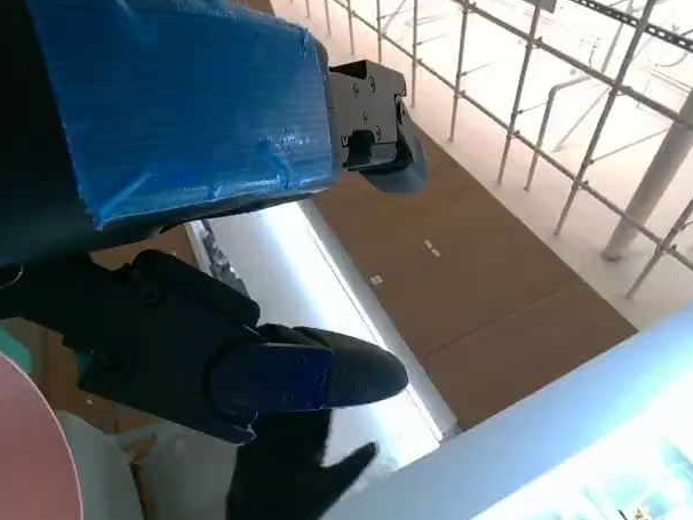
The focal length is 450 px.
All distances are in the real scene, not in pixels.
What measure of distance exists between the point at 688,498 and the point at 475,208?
1677 mm

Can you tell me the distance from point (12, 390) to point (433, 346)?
6.184 feet

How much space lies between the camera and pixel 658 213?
2.346 metres

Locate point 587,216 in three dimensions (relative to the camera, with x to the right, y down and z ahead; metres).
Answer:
(1.397, -0.252, 2.611)

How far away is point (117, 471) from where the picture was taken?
4.559ft

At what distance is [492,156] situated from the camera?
306.1 centimetres

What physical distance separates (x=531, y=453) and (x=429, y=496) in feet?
0.813

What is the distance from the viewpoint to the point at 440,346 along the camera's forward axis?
2040 millimetres

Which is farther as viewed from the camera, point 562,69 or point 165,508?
point 562,69

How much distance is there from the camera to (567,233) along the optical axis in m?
2.589

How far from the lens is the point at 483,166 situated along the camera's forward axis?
3.062 meters

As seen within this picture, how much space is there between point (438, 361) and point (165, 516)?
1214mm

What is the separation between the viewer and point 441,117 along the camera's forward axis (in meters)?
3.360

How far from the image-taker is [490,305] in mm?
2131

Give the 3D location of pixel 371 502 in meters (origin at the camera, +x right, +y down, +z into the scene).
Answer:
(0.055, 0.538, 0.983)

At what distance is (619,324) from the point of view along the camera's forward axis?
6.548ft

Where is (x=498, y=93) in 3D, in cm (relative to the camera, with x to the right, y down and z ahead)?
(104.3, -114.9, 310.2)

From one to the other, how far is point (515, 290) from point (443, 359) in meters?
0.505

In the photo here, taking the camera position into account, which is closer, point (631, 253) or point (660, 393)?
point (660, 393)

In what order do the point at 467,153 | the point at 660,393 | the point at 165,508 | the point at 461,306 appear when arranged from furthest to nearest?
the point at 467,153 > the point at 461,306 > the point at 165,508 > the point at 660,393

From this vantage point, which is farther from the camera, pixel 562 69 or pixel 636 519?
pixel 562 69

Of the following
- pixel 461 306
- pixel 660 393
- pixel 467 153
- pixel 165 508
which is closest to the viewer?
pixel 660 393

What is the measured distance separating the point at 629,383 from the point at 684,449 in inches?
11.20
